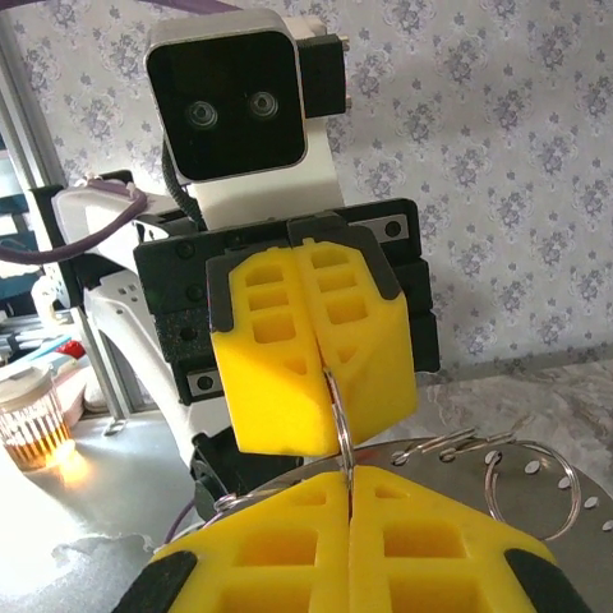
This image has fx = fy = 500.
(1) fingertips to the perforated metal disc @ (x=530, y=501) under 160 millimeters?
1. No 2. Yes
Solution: 2.
